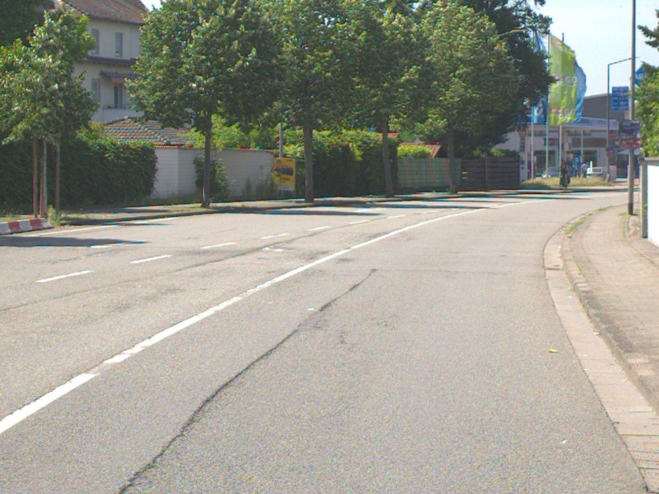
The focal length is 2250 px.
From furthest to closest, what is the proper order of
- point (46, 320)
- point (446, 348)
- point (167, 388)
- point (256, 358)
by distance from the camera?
point (46, 320)
point (446, 348)
point (256, 358)
point (167, 388)

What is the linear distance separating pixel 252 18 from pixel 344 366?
50642mm

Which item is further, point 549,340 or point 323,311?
point 323,311

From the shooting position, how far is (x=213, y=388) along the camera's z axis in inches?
605

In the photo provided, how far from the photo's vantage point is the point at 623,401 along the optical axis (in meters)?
15.1

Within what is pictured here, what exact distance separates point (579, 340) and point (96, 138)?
48719 mm

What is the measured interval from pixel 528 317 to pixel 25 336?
19.1 feet

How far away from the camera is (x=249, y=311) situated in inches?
908

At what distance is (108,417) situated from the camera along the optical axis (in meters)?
13.6

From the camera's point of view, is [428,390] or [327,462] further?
[428,390]

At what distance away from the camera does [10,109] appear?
2418 inches

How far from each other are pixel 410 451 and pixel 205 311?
10629 mm

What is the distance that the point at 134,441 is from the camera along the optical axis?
12428 millimetres

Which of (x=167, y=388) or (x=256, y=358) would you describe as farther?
(x=256, y=358)

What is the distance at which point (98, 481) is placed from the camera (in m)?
10.9

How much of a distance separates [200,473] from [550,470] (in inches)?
73.1

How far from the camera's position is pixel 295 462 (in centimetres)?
1171

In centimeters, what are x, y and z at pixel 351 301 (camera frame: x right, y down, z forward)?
(25, 60, 2507)

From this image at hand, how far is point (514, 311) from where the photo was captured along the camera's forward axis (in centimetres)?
2374

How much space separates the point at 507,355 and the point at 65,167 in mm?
39323

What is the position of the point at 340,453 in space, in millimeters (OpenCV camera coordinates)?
(63, 1101, 12078)

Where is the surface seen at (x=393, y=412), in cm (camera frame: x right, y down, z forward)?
(40, 103, 1414)

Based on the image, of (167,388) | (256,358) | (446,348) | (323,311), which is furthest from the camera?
(323,311)
